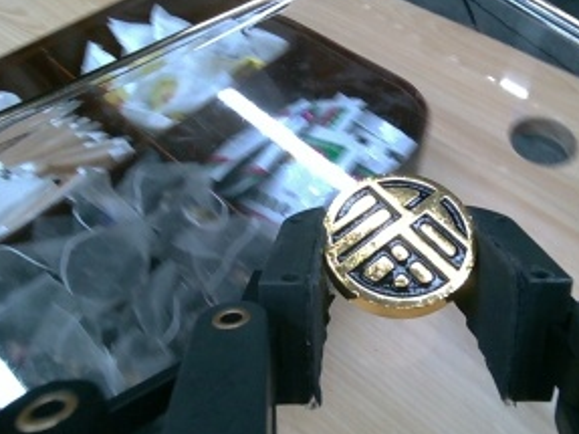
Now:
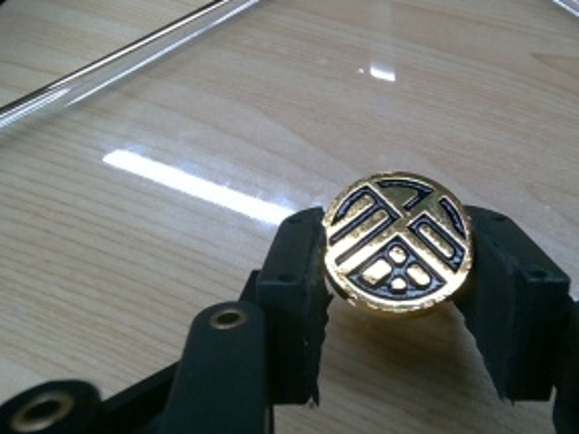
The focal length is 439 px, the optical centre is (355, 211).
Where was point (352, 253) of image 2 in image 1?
moved
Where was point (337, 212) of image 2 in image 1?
on the gripper
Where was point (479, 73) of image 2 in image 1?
out of view
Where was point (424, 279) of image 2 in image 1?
moved
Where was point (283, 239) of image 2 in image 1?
on the gripper
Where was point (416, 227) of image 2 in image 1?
moved
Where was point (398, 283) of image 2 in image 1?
moved
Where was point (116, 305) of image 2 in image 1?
out of view
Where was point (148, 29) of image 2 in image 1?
hidden
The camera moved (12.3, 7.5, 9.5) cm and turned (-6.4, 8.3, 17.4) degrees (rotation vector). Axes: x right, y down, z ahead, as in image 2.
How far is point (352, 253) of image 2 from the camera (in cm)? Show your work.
In image 1: it moved, so can't triangulate
Depth by eye ≈ 9.1 cm
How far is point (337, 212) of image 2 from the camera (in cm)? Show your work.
In image 1: it moves with the camera, so can't triangulate
Depth by eye ≈ 9.7 cm
